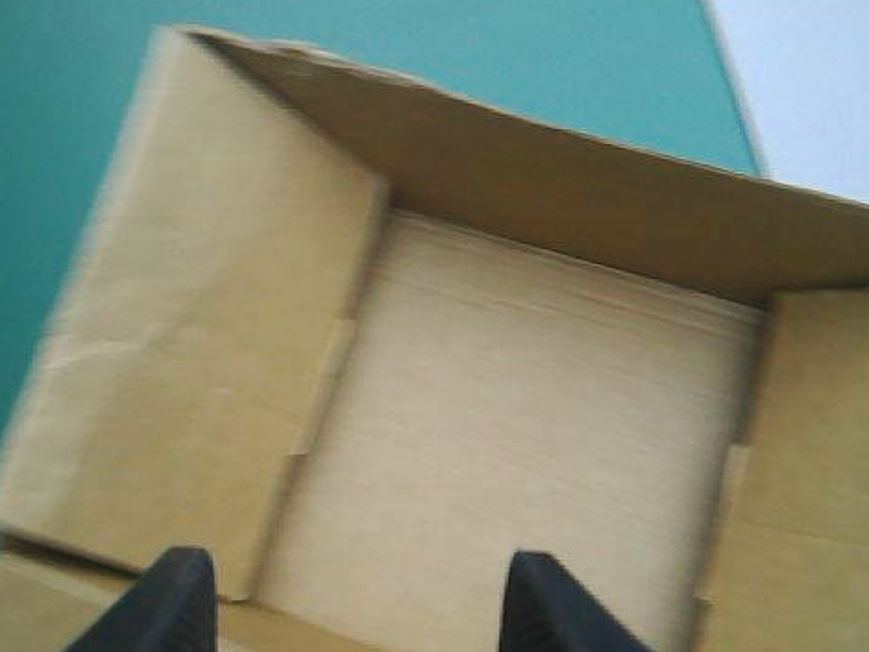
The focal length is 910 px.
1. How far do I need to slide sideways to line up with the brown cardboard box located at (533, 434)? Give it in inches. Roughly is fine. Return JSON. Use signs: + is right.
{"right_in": 3}
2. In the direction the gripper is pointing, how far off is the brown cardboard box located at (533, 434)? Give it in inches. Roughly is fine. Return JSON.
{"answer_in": 9}
